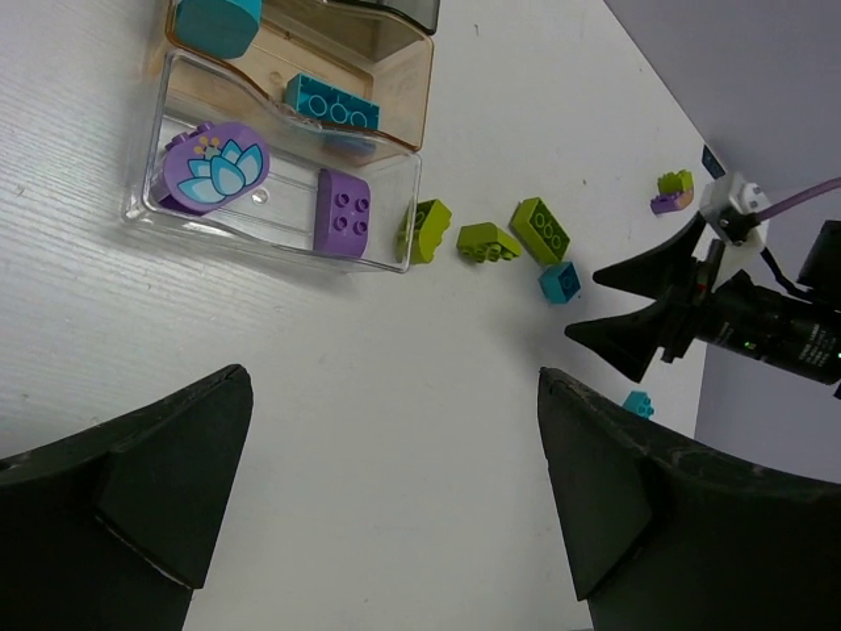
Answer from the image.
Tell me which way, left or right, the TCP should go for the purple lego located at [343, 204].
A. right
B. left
B

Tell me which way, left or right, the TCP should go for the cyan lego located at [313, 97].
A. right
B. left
B

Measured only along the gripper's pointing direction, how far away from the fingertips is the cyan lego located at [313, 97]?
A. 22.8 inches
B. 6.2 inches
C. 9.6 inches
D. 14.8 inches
C

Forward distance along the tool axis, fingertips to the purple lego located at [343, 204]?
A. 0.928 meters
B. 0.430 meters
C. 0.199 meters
C

